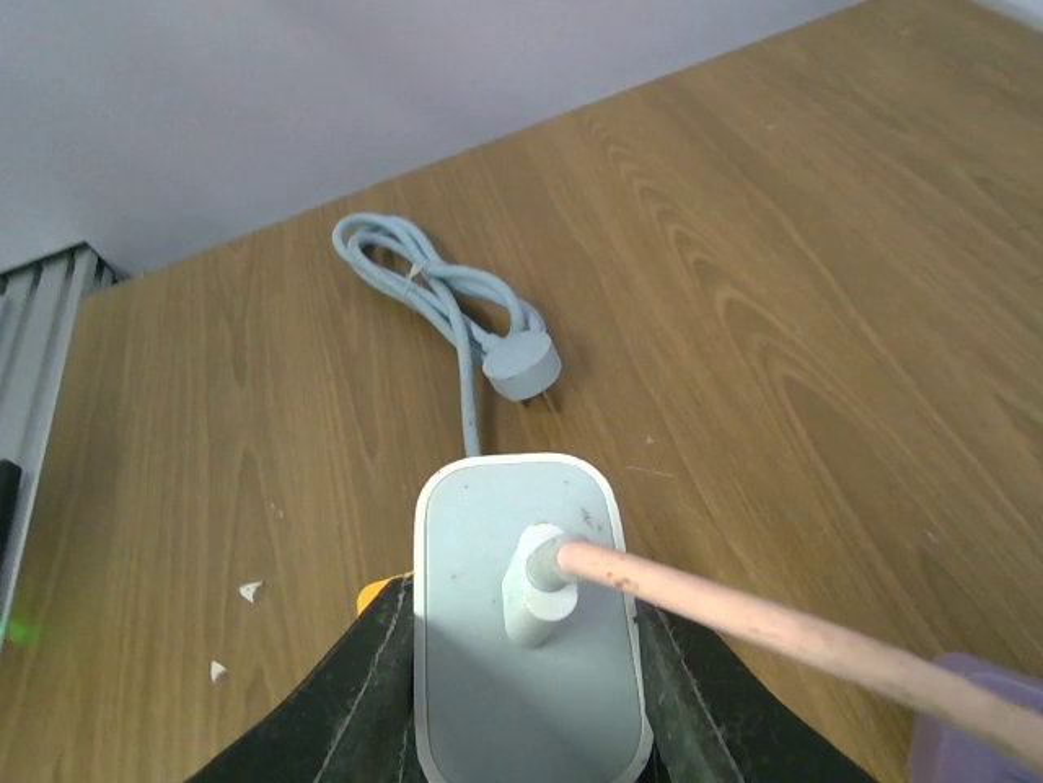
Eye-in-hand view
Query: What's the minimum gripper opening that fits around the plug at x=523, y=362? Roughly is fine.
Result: 3 centimeters
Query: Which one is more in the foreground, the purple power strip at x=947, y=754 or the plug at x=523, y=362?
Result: The purple power strip
